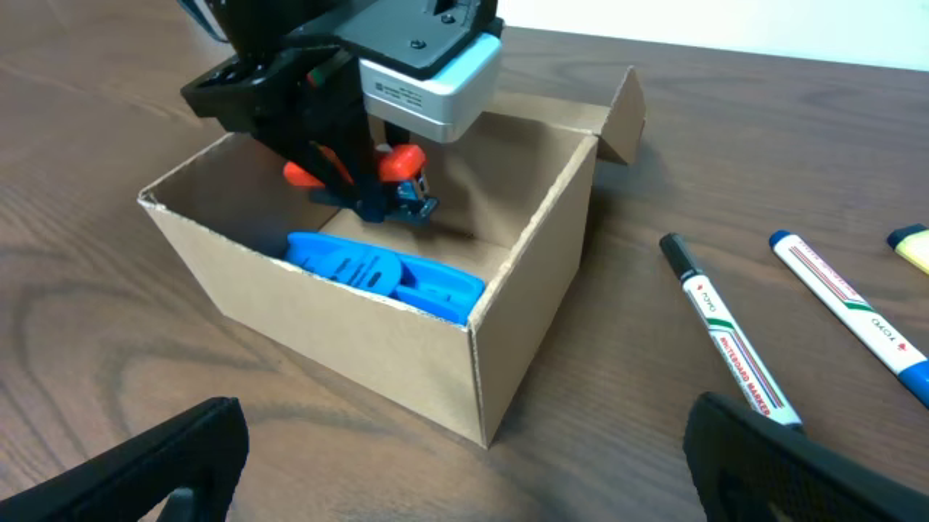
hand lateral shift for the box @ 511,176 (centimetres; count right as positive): +2.9
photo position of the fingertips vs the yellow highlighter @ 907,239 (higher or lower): lower
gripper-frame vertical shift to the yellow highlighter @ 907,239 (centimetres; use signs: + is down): +3.5
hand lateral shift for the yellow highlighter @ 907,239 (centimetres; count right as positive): +26.9
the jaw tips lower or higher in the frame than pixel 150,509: higher
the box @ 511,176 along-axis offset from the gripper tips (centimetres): 20.0
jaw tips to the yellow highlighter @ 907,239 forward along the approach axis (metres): 0.191
